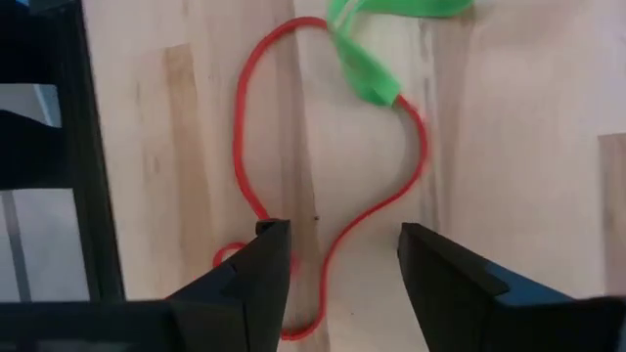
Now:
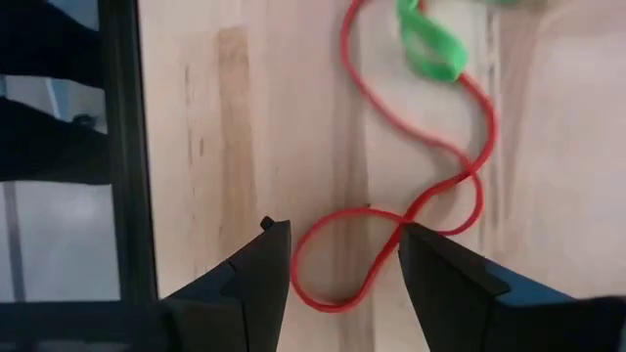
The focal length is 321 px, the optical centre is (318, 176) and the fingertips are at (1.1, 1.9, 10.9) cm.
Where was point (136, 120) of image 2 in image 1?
[92, 137]
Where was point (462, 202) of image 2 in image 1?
[402, 214]
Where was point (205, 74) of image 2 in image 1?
[156, 93]
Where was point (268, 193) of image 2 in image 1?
[222, 211]
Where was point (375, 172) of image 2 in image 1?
[321, 189]
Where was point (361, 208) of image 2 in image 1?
[311, 222]
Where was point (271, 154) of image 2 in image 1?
[222, 175]
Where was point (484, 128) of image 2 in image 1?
[419, 147]
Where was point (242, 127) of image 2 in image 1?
[194, 144]
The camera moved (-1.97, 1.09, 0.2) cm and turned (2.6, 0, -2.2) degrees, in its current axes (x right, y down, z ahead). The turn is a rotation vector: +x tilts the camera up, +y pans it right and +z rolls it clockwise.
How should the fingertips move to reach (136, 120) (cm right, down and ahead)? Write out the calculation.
Same point in image 1: (92, 137)
Lens distortion: small
With the camera's turn undone = (92, 137) rotated by (-2.6, 0, 2.2) degrees = (95, 143)
Disparity in x = 95 - 136 = -41 px
Pixels from centre = 95 - 318 = -223 px
Depth = (focal length * move right - pixels from centre * move ahead) / disparity = (321 * (-1.97) - (-223) * 0.2) / (-41) = (-632.37 - (-44.6)) / (-41) = -587.77 / (-41) = 14.3 cm
Right of the camera = (x - centre x) * depth / focal length = (136 - 318) * 14.3 / 321 = -8.1 cm
Down from the camera = (y - centre y) * depth / focal length = (120 - 176) * 14.3 / 321 = -2.5 cm
From the fingertips = (right, down, depth) - fingertips = (-8.1, -2.5, 14.3) - (1.1, 1.9, 10.9) = (-9.2, -4.4, 3.4) cm
Between the fingers? no
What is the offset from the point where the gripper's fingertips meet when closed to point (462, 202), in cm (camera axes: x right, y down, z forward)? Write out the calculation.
Same point in image 1: (402, 214)
Lens distortion: small
With the camera's turn undone = (402, 214) rotated by (-2.6, 0, 2.2) degrees = (401, 232)
Disparity in x = 401 - 462 = -61 px
Pixels from centre = 401 - 318 = 83 px
Depth = (focal length * move right - pixels from centre * move ahead) / disparity = (321 * (-1.97) - 83 * 0.2) / (-61) = (-632.37 - 16.6) / (-61) = -648.97 / (-61) = 10.6 cm
Right of the camera = (x - centre x) * depth / focal length = (462 - 318) * 10.6 / 321 = 4.8 cm
Down from the camera = (y - centre y) * depth / focal length = (202 - 176) * 10.6 / 321 = 0.9 cm
From the fingertips = (right, down, depth) - fingertips = (4.8, 0.9, 10.6) - (1.1, 1.9, 10.9) = (3.7, -1.0, -0.3) cm
Between the fingers? maybe
